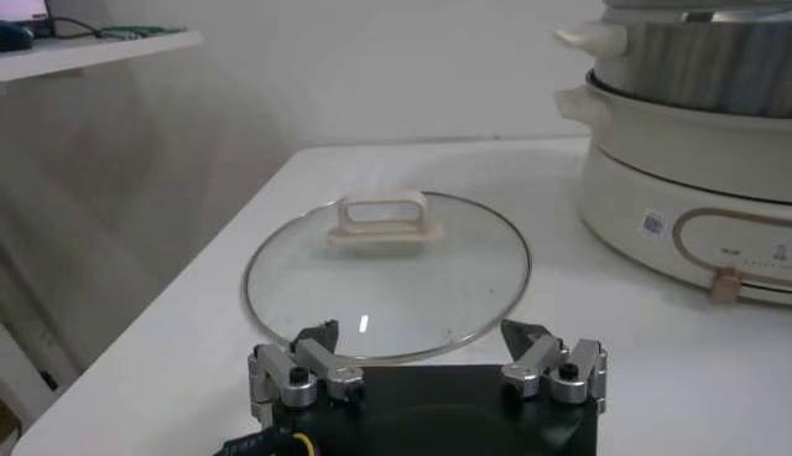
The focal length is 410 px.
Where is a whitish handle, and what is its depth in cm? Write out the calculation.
Pixel: (595, 37)
Edge pixels: (558, 39), (626, 39)
Apparent size = 626 - 558 = 68 px
Actual size ≈ 5.2 cm
Depth = focal length · actual size / apparent size = 410 · 5.2 / 68 = 31.4 cm
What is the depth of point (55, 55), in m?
0.380
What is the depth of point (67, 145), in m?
0.822
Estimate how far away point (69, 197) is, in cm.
88.6
